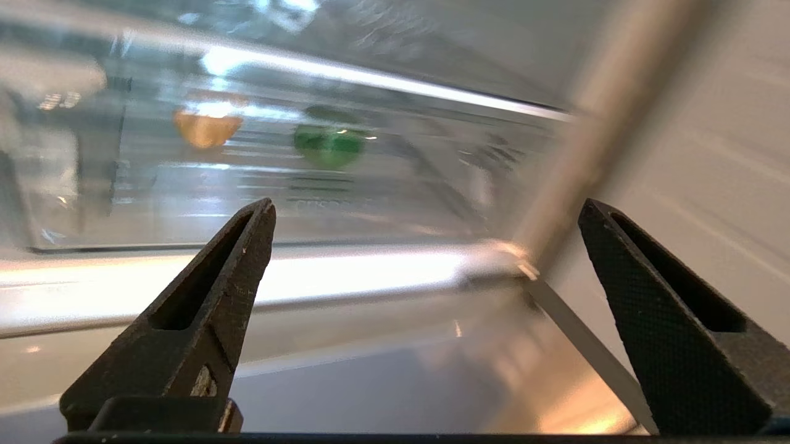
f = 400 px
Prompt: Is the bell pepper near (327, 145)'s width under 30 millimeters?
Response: no

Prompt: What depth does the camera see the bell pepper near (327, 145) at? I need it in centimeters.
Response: 33.6 centimeters

